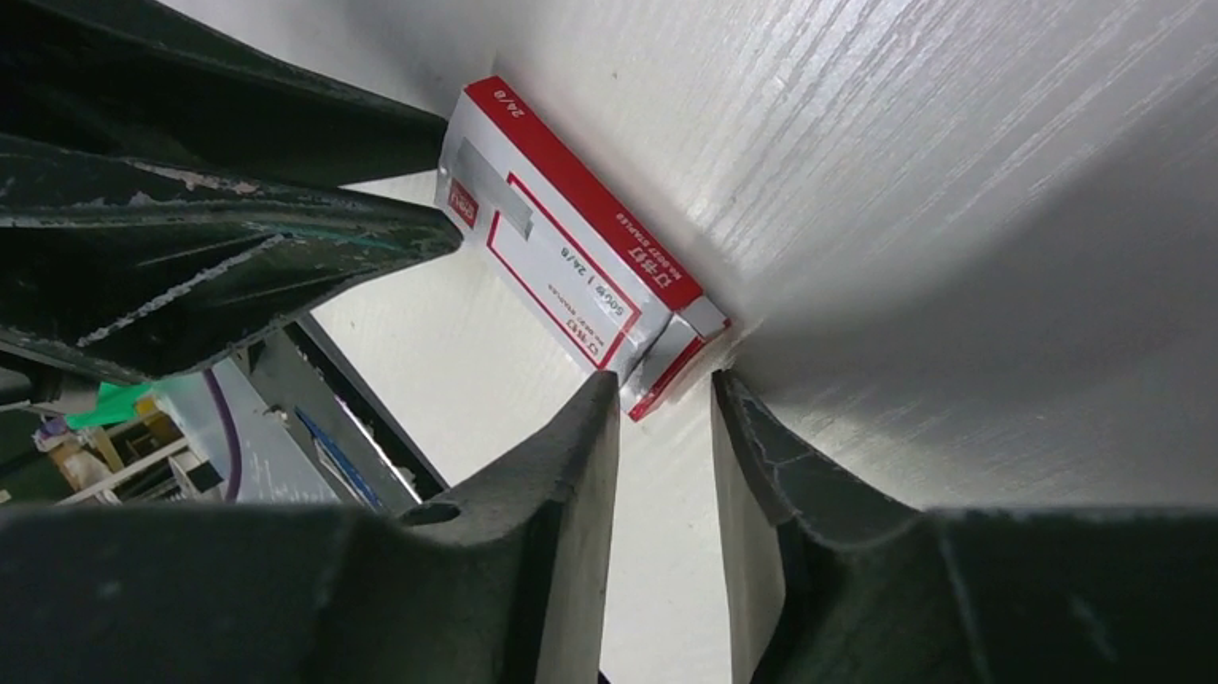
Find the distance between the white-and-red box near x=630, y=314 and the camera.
around 5.6 inches
